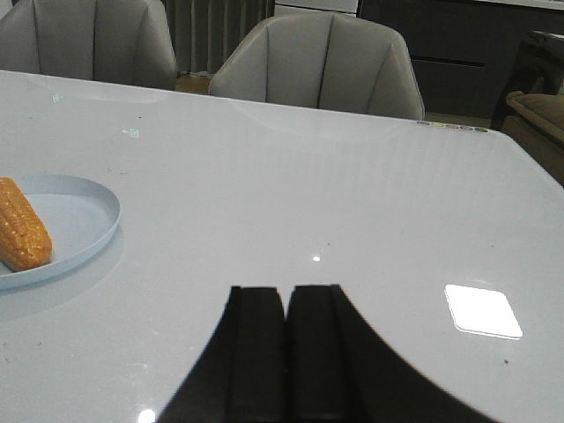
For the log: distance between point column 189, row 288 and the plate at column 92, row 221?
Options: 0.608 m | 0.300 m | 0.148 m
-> 0.148 m
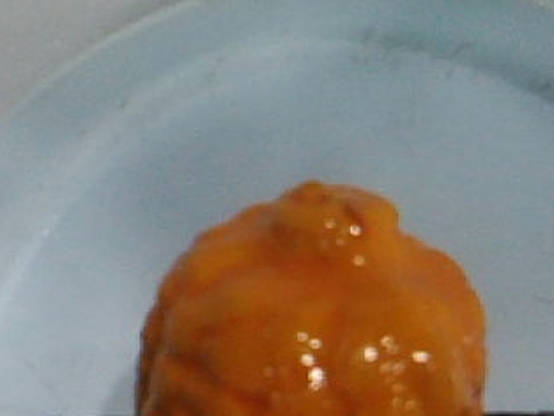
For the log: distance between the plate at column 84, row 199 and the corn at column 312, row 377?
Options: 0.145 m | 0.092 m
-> 0.092 m
